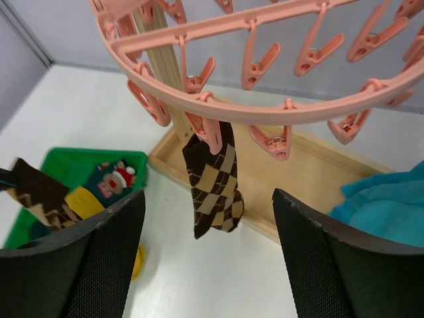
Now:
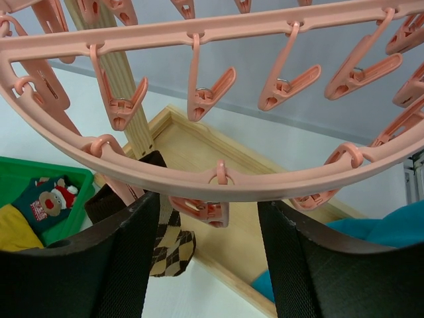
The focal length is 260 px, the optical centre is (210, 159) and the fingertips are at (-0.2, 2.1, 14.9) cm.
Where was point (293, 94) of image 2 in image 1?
[322, 59]
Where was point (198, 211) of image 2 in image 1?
[267, 144]
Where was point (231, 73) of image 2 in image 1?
[276, 47]
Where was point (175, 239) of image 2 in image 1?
[232, 191]
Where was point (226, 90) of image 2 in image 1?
[273, 61]
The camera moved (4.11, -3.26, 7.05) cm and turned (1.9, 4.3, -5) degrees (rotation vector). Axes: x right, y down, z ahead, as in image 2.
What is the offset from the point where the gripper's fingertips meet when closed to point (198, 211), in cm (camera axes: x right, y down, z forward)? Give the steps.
In image 1: (267, 144)
Lens distortion: small
With the camera's turn undone = (267, 144) rotated by (-1.9, -4.3, 5) degrees = (248, 157)
Parallax in y = 157 - 211 = -54 px
Pixels from centre = 157 - 159 = -2 px
Depth = (focal length * move down - pixels from centre * move ahead) / parallax = (260 * (-3.26) - (-2) * 7.05) / (-54) = (-847.6 - (-14.1)) / (-54) = -833.5 / (-54) = 15.4 cm
Right of the camera = (x - centre x) * depth / focal length = (198 - 210) * 15.4 / 260 = -0.7 cm
Down from the camera = (y - centre y) * depth / focal length = (211 - 159) * 15.4 / 260 = 3.1 cm
From the fingertips = (right, down, depth) - fingertips = (-0.7, 3.1, 15.4) - (-0.2, 2.1, 14.9) = (-0.5, 1.0, 0.5) cm
Between the fingers? maybe
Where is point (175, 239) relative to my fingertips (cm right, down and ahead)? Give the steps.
In image 1: (232, 191)
Lens distortion: small
With the camera's turn undone = (232, 191) rotated by (-1.9, -4.3, 5) degrees = (209, 201)
Parallax in y = 201 - 239 = -38 px
Pixels from centre = 201 - 159 = 42 px
Depth = (focal length * move down - pixels from centre * move ahead) / parallax = (260 * (-3.26) - 42 * 7.05) / (-38) = (-847.6 - 296.1) / (-38) = -1143.7 / (-38) = 30.1 cm
Right of the camera = (x - centre x) * depth / focal length = (175 - 210) * 30.1 / 260 = -4.1 cm
Down from the camera = (y - centre y) * depth / focal length = (239 - 159) * 30.1 / 260 = 9.3 cm
From the fingertips = (right, down, depth) - fingertips = (-4.1, 9.3, 30.1) - (-0.2, 2.1, 14.9) = (-3.9, 7.2, 15.2) cm
Between the fingers? no
